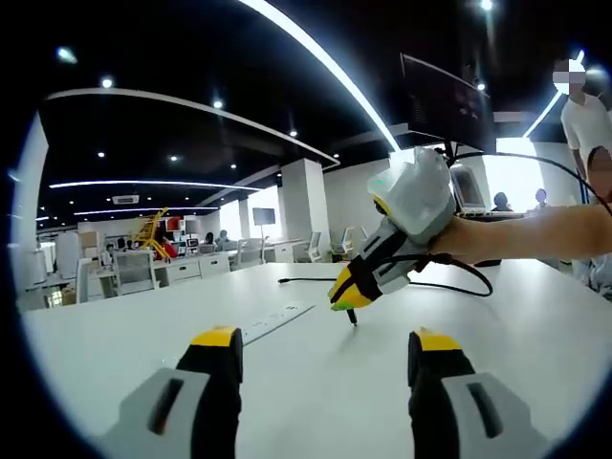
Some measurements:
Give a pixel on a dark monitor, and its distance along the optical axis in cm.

x=449, y=100, 59.2 centimeters

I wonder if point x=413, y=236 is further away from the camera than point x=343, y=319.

nope

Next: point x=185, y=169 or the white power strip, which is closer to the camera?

the white power strip

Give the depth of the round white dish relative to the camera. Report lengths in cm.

round white dish not found

